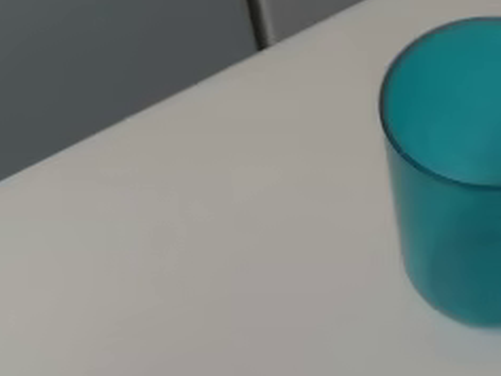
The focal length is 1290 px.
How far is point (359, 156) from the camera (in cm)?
50.8
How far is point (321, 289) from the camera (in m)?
0.468
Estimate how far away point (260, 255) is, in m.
0.483
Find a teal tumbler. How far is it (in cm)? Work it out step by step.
Location: (493, 103)
Endpoints: (493, 18), (493, 323)
Span in pixels = 323 - 18 = 305 px
Physical span ≈ 10.4 cm
Depth = focal length · physical span / span in pixels = 1290 · 10.4 / 305 = 44.0 cm
